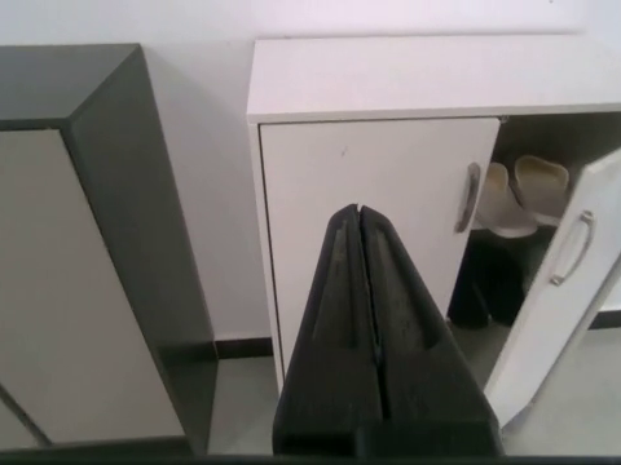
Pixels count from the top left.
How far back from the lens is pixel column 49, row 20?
~57.3 centimetres
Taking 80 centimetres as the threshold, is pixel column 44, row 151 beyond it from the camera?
No
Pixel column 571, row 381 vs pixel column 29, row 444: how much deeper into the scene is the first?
~22.8 centimetres
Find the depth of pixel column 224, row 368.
~103.6 centimetres
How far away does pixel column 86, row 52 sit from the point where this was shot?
~55.7 centimetres
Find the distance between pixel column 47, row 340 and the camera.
~57.0 centimetres
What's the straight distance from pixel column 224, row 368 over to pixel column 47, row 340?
~52.2 centimetres
